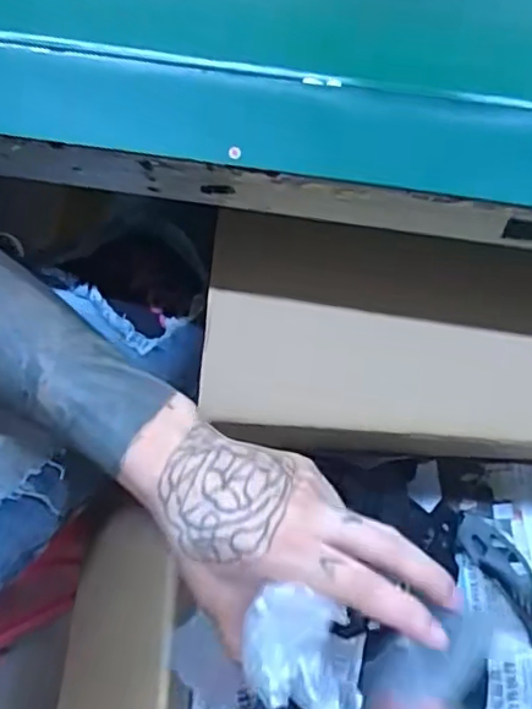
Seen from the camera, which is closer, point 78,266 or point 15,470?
point 15,470

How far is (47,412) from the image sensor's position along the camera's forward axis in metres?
0.360

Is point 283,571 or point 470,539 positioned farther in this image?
point 470,539

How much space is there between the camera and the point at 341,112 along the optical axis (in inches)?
12.77

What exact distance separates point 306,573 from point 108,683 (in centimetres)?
24.2

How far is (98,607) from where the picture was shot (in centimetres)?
51.2

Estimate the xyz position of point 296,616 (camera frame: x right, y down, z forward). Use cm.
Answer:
(1.6, 12.3, 34.0)

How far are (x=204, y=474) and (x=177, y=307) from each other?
0.165 m

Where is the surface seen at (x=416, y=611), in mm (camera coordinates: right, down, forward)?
(71, 119, 331)

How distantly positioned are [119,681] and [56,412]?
237 millimetres

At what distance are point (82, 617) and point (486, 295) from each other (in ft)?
1.202

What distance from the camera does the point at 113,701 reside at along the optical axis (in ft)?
1.635

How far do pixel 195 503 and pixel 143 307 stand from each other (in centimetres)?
17.8

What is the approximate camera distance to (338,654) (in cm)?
36.0

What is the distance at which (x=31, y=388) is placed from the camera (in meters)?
0.358

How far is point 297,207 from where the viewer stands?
372mm

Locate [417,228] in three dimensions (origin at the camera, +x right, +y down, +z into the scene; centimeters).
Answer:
(8.4, -7.0, 37.0)

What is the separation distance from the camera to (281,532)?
0.342 meters

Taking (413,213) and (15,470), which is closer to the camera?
(413,213)

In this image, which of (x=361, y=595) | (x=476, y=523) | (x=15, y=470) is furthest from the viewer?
(x=476, y=523)

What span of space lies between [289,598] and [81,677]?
0.843 ft

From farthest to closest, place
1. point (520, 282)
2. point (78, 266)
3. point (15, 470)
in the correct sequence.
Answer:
1. point (78, 266)
2. point (15, 470)
3. point (520, 282)

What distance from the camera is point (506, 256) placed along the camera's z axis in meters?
0.379
